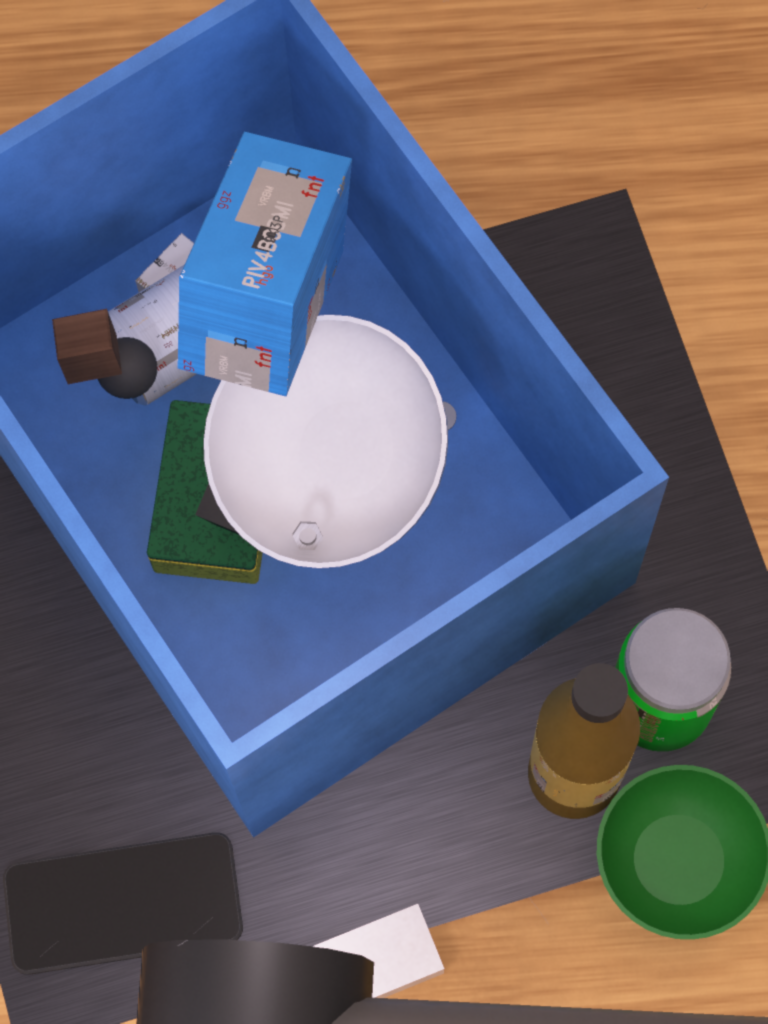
As far as I can tell, the jar located at (674, 676) is 141 cm from the camera.
As far as I can tell, the block located at (86, 346) is 146 cm from the camera.
As far as I can tell, the bowl located at (683, 852) is 149 cm from the camera.
